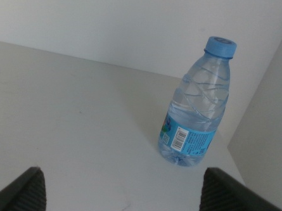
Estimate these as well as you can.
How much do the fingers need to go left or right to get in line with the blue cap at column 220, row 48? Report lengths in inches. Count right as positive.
+4.5
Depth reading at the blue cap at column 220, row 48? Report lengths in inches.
12.5
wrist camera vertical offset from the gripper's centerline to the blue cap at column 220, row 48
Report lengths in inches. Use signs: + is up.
+0.9
